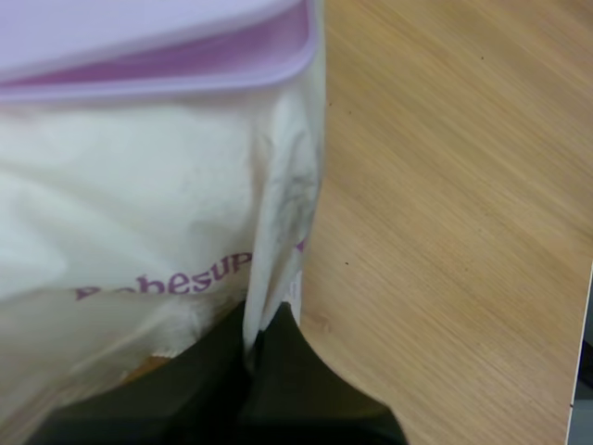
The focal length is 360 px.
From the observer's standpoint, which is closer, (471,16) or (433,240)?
(433,240)

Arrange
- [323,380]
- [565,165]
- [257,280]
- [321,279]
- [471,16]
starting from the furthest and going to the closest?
[471,16] → [565,165] → [321,279] → [257,280] → [323,380]

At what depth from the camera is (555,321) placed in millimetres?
187

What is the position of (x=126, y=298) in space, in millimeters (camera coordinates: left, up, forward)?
(62, -27, 125)

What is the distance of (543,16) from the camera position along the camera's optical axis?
0.35 meters

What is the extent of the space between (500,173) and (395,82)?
88 millimetres

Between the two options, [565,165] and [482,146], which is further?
[565,165]

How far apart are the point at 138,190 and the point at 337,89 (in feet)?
0.42

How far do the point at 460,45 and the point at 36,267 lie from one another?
0.985 feet

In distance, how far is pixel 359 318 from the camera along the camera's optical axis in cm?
15.2

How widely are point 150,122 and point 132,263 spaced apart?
0.05m

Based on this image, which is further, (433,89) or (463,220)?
(433,89)

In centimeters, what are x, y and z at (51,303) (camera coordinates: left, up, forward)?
(8.6, -2.8, 12.2)

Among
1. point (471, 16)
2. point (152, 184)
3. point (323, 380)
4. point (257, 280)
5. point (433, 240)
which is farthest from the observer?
point (471, 16)

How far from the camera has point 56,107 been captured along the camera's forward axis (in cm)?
13.4

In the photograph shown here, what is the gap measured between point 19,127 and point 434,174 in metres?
0.19

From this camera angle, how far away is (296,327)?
101 millimetres

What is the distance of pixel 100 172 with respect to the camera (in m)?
0.13

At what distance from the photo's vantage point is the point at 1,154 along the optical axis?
0.415 feet

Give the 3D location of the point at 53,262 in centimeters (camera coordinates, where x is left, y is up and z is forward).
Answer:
(8.6, -1.4, 12.3)

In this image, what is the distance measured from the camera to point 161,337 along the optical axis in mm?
122

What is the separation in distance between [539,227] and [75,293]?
0.24m

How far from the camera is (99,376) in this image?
0.12 metres
